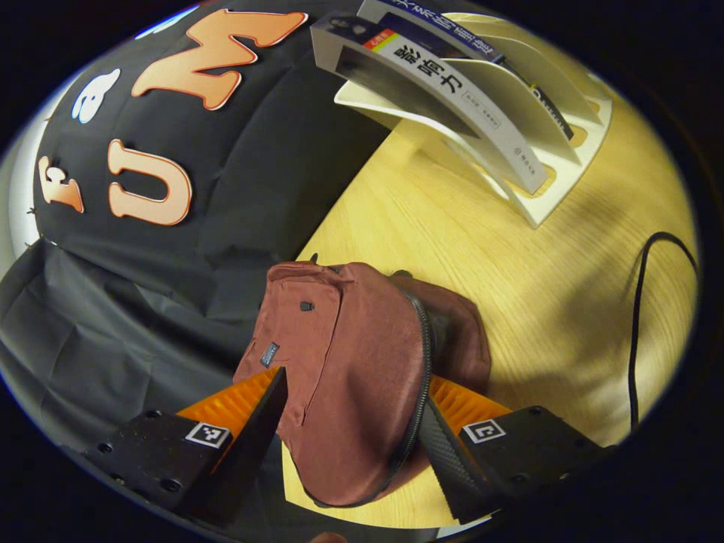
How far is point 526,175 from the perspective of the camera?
16.9 centimetres

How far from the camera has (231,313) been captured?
736mm

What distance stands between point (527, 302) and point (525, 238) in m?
0.07

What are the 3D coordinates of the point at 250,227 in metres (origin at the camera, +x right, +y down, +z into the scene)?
(-0.328, -0.152, 0.655)

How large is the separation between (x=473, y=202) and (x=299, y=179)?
465 mm

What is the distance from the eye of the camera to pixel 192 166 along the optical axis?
444 millimetres

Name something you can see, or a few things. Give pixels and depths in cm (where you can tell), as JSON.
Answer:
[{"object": "table", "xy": [532, 301], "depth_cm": 16.6}, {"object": "schoolbag", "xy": [351, 369]}, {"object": "zipper", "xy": [423, 377]}]

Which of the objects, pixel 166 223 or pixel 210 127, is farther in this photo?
pixel 166 223

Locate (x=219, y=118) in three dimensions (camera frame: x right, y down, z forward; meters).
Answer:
(-0.308, -0.401, 0.369)

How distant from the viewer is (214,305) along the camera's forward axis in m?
0.73

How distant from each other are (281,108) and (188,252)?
0.60 metres

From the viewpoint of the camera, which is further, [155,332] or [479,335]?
[155,332]

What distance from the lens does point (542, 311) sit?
0.15 meters

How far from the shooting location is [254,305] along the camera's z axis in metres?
0.75

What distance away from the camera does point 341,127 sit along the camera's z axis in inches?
19.51

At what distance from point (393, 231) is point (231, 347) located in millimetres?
730

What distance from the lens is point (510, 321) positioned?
176 millimetres

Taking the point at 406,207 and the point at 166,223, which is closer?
the point at 406,207
